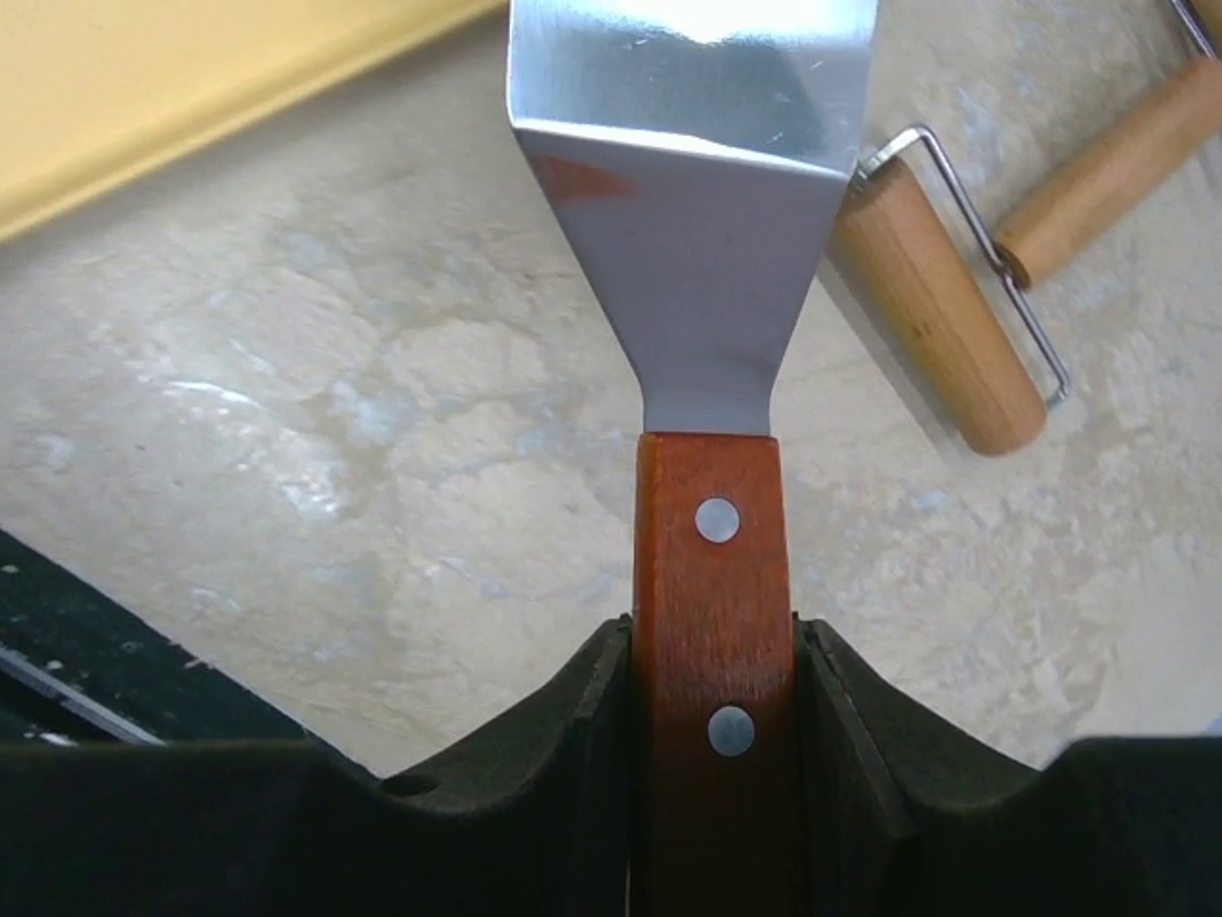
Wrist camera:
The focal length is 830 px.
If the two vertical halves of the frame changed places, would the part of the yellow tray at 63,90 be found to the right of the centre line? Yes.
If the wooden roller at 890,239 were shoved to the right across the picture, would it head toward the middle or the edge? The edge.
